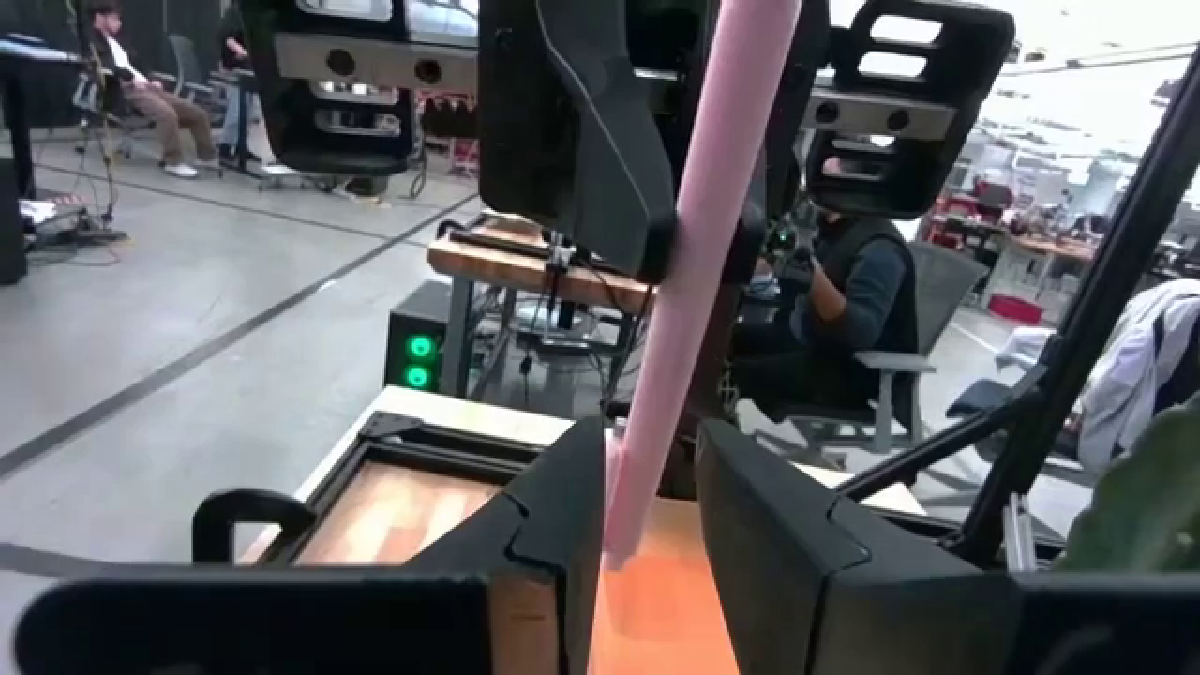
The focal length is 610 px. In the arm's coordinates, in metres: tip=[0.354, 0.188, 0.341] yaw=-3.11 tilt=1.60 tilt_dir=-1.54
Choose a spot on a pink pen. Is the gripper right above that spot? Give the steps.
Pink pen: at (704, 263)
Spot straight below the gripper: (660, 448)
Gap right in the image ≈ 0.001 m
Gap up in the image ≈ 0.003 m
Image right, in the arm's axes = (cos(yaw), sin(yaw)) = (cos(-3.11), sin(-3.11)) = (-1.000, -0.032)
Image up, in the arm's axes = (-sin(yaw), cos(yaw)) = (0.032, -1.000)
Move = gap right × image right + gap up × image up = 0.001 × (-1.000, -0.032) + 0.003 × (0.032, -1.000) = (-0.001, -0.003) m
New position = tip + move = (0.354, 0.188) + (-0.001, -0.003) = (0.353, 0.185) m
Distance to move = √((-0.001)² + (-0.003)²) = 0.003 m
Lined up (within 0.02 m)? 0.003 < 0.02, so yes
